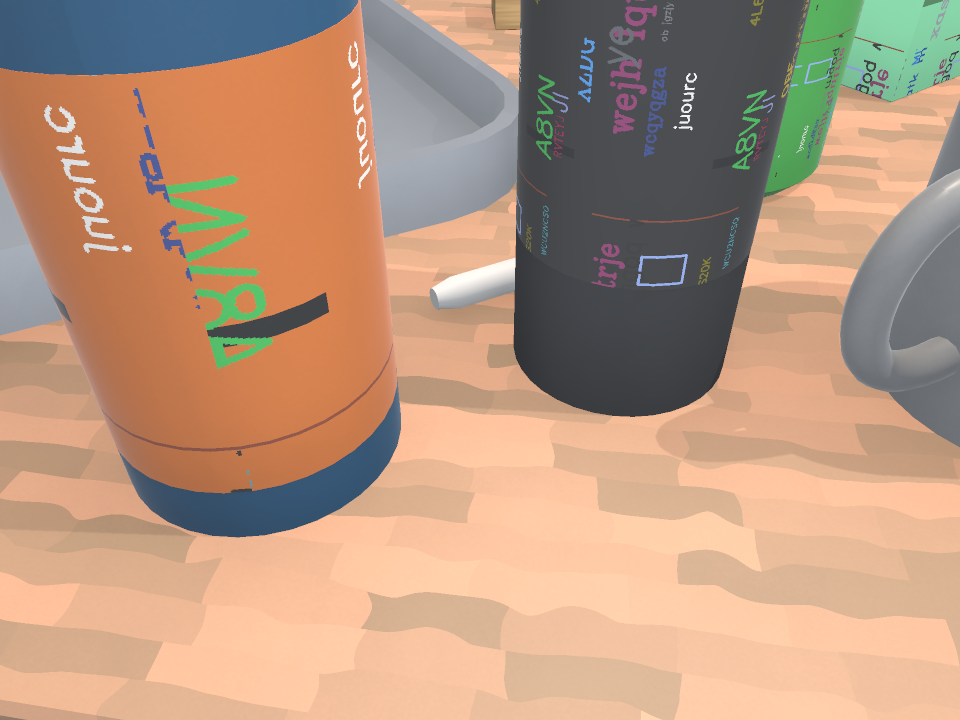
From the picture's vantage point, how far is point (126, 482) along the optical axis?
0.636ft

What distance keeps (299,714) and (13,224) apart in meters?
0.220

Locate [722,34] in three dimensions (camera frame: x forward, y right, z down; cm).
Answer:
(14.9, 4.5, -6.0)

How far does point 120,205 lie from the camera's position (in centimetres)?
12.8

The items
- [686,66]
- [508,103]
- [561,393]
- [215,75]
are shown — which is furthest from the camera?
[508,103]

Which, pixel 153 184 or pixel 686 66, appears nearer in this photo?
pixel 153 184

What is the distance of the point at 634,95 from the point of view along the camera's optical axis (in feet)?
0.514

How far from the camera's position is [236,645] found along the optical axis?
16.0cm

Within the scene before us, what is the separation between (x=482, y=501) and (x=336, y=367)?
50 mm

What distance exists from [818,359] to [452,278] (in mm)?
108

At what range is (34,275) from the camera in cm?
23.4

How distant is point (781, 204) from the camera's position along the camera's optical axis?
0.972ft

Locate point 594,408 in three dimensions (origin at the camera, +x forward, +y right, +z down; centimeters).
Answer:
(21.0, 3.0, 1.3)

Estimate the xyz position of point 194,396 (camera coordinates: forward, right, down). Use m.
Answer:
(0.153, -0.055, 0.007)

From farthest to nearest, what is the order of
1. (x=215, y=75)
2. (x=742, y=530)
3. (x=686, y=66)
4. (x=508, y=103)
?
(x=508, y=103) > (x=742, y=530) > (x=686, y=66) > (x=215, y=75)

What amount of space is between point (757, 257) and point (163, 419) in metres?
0.196

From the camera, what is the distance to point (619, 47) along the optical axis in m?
0.152

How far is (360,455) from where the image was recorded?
7.23 inches

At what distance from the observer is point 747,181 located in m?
0.174

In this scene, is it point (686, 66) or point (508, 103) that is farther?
point (508, 103)

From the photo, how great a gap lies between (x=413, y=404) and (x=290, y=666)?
7.7cm

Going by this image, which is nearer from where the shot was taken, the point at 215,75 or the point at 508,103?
the point at 215,75

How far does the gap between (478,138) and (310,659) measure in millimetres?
186
